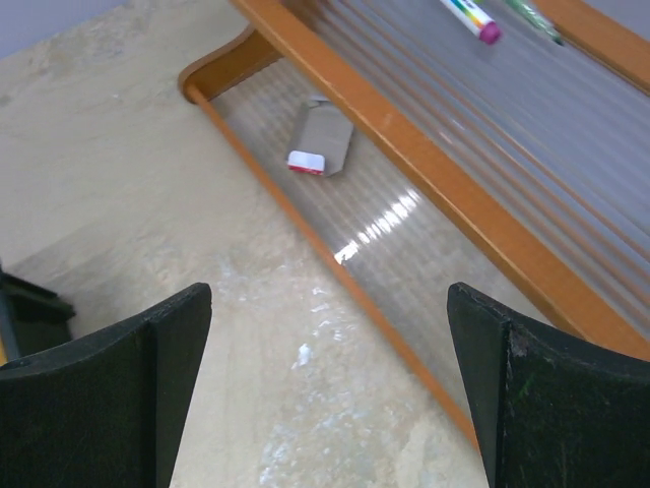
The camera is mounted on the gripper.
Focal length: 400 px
Checking: how far is the surface at [231, 176] from my camera right now?

38.2 cm

Which object, the surface at [10, 332] or the surface at [306, 195], has more distance to the camera?

the surface at [306, 195]

The surface at [55, 56] vs the surface at [368, 458]: is the first one farther from the camera?

yes

Need the farther of the surface at [86, 123] and the surface at [352, 83] from the camera.

the surface at [86, 123]

Based on this photo, what's the distance between the surface at [55, 56] and the surface at [368, 458]?

55.1 cm

